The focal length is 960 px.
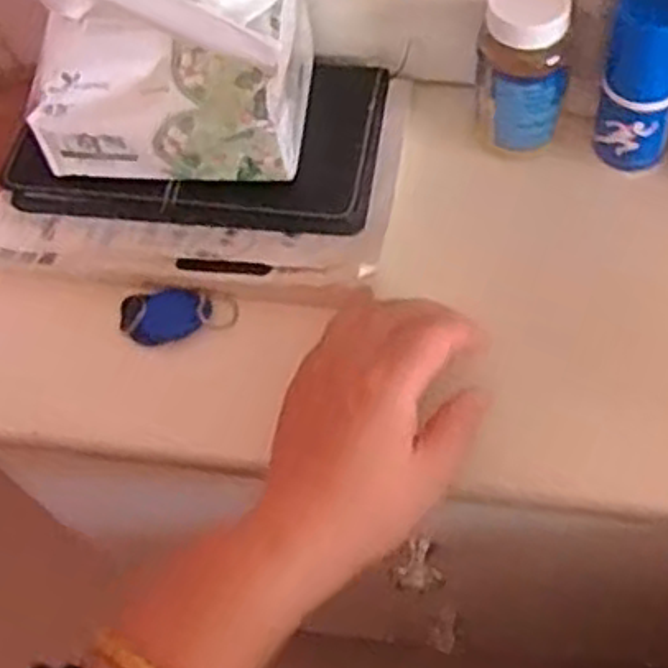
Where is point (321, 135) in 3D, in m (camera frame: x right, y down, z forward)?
(-0.006, -0.101, 0.484)

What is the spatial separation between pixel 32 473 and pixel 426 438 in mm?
214

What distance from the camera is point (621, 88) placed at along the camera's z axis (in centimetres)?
44.7

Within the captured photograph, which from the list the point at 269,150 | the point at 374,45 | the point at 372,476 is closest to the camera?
the point at 372,476

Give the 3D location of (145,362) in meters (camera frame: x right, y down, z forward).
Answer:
(-0.091, 0.012, 0.486)

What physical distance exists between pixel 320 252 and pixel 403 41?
133mm

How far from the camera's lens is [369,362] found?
400mm

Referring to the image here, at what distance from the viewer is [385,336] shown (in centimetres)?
40.4

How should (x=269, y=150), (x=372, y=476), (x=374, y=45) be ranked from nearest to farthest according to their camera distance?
(x=372, y=476), (x=269, y=150), (x=374, y=45)

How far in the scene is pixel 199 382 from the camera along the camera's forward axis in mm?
485

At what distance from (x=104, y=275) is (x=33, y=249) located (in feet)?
0.137

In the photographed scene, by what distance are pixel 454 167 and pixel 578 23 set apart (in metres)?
0.101

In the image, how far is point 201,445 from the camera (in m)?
0.485

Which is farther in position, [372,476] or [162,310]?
[162,310]

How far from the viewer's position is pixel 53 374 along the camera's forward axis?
48.6 cm

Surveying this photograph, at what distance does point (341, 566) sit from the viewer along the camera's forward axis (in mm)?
382

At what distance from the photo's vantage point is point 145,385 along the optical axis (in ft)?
1.600

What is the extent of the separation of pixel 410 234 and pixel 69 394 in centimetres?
18.9

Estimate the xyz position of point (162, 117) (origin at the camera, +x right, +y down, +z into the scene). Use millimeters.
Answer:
(-80, -101, 444)

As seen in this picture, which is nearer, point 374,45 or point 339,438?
point 339,438

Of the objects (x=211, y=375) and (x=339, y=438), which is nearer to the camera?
(x=339, y=438)

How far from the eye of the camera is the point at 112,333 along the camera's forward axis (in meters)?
0.486

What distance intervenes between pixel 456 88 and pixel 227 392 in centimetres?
20.9
